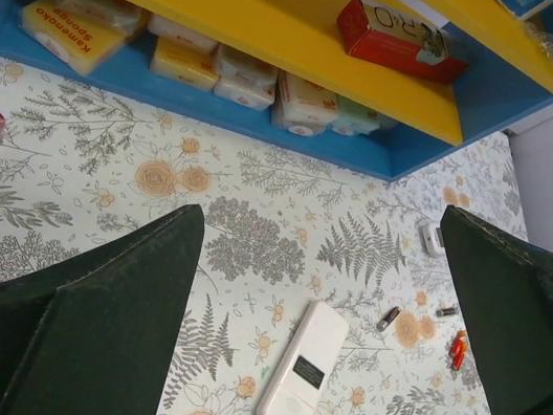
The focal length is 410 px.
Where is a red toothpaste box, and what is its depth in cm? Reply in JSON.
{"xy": [380, 35], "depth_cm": 42.7}
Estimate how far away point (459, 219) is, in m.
0.135
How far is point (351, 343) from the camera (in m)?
0.479
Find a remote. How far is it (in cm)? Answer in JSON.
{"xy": [299, 380], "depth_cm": 40.3}
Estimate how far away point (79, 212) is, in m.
0.358
